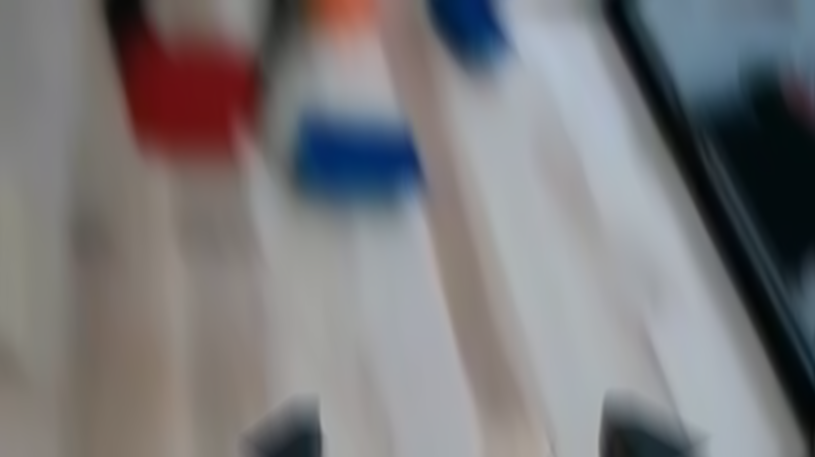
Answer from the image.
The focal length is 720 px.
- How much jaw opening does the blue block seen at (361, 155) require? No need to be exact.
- 32 millimeters
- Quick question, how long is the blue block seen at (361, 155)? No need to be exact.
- 65 millimeters
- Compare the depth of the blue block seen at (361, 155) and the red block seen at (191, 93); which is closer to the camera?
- The red block
